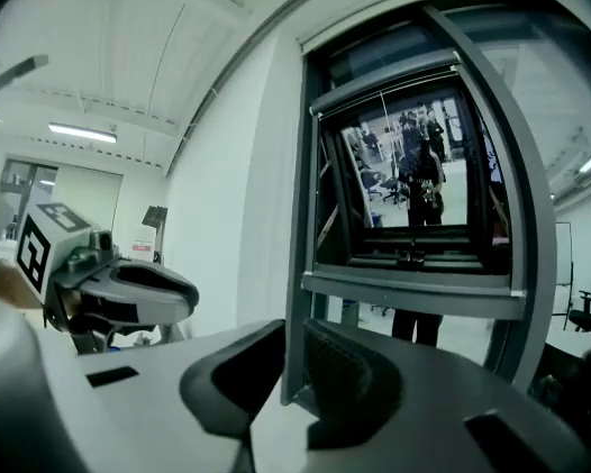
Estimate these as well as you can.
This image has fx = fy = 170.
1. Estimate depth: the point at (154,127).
174.8 centimetres.
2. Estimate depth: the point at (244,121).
65.3 centimetres.
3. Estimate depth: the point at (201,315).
71.8 centimetres.
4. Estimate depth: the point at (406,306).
42.6 centimetres.
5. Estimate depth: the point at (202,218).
82.3 centimetres.
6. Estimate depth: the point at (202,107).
157.7 centimetres.
